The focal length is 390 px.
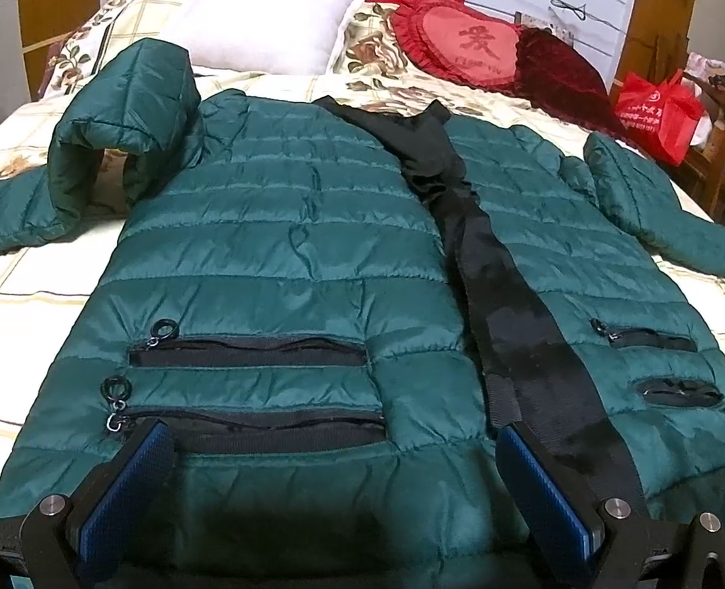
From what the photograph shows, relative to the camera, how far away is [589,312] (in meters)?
0.213

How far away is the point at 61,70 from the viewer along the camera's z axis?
58.9 cm

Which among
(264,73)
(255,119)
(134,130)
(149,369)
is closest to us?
(149,369)

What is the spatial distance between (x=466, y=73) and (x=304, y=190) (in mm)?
946

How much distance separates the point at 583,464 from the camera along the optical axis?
5.20 inches

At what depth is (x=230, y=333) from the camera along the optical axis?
17.0cm

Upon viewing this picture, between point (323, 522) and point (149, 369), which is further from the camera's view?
point (149, 369)

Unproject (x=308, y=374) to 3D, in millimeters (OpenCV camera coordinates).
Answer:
(-22, 33, 158)

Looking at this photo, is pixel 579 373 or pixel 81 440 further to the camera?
pixel 579 373

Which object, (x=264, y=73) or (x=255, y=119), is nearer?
(x=255, y=119)

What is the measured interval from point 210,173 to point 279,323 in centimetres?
16.3

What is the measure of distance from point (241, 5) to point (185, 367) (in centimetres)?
81.6

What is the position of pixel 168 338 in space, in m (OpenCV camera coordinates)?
(-0.088, 0.019, 0.162)

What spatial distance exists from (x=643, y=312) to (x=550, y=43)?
120.9 centimetres

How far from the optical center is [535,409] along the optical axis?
0.155 meters

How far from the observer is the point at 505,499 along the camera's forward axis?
117mm

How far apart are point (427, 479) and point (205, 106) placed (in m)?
0.406

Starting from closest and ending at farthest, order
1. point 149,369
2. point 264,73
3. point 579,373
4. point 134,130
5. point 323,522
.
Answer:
point 323,522, point 149,369, point 579,373, point 134,130, point 264,73

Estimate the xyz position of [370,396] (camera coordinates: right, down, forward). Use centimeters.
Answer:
(0.3, 4.1, 15.2)

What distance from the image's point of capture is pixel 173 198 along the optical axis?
0.788ft

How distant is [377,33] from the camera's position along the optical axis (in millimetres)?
906

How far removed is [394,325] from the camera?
18.2 centimetres

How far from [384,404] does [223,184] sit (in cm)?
19.9
